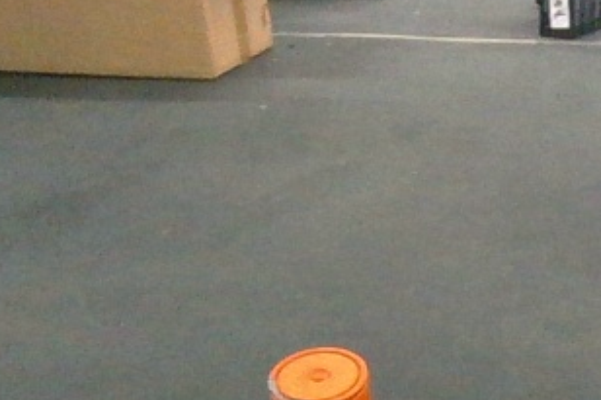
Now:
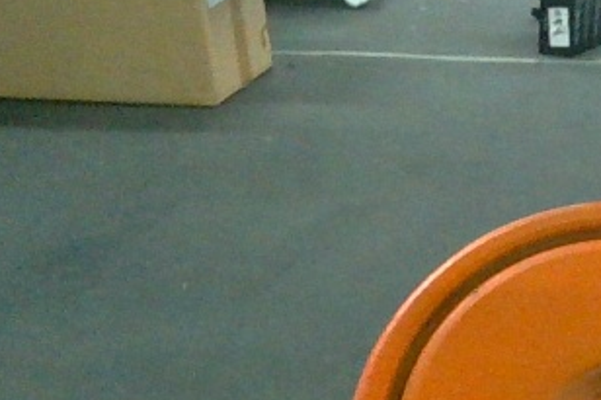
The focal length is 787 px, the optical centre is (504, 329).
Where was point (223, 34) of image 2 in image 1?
[221, 8]
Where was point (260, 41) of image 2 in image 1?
[260, 19]
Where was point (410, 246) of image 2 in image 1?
[393, 200]
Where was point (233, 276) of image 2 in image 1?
[214, 224]
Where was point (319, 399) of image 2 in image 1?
[287, 329]
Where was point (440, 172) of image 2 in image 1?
[429, 137]
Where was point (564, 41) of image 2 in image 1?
[565, 23]
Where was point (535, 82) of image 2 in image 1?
[533, 60]
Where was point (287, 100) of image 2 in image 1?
[285, 74]
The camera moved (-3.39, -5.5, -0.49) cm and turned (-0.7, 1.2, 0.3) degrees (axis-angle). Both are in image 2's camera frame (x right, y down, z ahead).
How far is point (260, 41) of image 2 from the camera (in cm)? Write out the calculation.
In image 1: (260, 19)
Lens distortion: small
With the camera's turn undone = (260, 19) rotated by (0.7, -1.2, -0.3) degrees = (239, 7)
Shift in y = 7 - 41 = -34 px
Pixels from centre = 7 - 329 = -322 px
Depth = (focal length · move down - pixels from centre · move ahead) / shift = (787 · (-5.5) - (-322) · (-0.49)) / (-34) = (-4328.5 - 157.78) / (-34) = -4486.28 / (-34) = 131.9 cm
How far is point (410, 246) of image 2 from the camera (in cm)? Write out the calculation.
In image 1: (393, 200)
Lens distortion: small
With the camera's turn undone = (393, 200) rotated by (0.7, -1.2, -0.3) degrees = (375, 190)
Shift in y = 190 - 246 = -56 px
Pixels from centre = 190 - 329 = -139 px
Depth = (focal length · move down - pixels from centre · move ahead) / shift = (787 · (-5.5) - (-139) · (-0.49)) / (-56) = (-4328.5 - 68.11) / (-56) = -4396.61 / (-56) = 78.5 cm
